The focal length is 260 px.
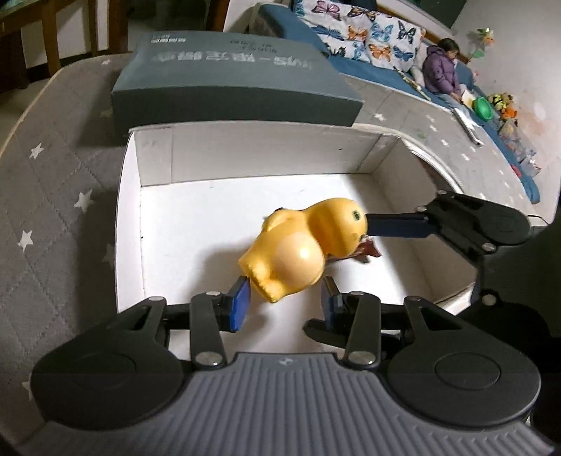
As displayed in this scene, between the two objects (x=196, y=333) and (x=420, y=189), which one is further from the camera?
(x=420, y=189)

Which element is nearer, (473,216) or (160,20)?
(473,216)

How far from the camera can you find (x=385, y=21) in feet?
4.472

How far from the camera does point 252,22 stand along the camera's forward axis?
4.340 feet

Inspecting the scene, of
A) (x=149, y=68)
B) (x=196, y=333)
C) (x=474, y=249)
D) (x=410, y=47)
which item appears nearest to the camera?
(x=196, y=333)

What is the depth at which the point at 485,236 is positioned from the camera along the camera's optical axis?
120mm

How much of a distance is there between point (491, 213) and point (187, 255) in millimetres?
216

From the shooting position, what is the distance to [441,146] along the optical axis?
1.418 feet

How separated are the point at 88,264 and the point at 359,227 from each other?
0.208 m

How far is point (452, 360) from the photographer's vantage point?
0.048 m

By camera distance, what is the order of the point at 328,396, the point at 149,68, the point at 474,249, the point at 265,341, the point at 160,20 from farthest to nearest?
the point at 160,20 > the point at 149,68 > the point at 265,341 > the point at 474,249 > the point at 328,396

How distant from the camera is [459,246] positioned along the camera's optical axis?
13.3 centimetres

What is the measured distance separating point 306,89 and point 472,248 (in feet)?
0.690

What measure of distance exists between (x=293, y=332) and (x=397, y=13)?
2.819 metres

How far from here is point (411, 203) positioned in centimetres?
25.1

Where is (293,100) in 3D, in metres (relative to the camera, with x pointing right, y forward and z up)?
(0.008, 0.242, 0.118)

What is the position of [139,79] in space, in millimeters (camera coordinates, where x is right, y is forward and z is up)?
(-137, 191, 130)

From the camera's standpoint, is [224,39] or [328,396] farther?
[224,39]

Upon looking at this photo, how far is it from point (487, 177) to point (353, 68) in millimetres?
1204

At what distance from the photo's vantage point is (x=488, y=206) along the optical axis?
135 millimetres

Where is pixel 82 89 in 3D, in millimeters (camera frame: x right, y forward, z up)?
(-302, 262, 190)

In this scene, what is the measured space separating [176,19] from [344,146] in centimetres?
310.4

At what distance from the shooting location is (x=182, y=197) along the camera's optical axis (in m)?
0.211
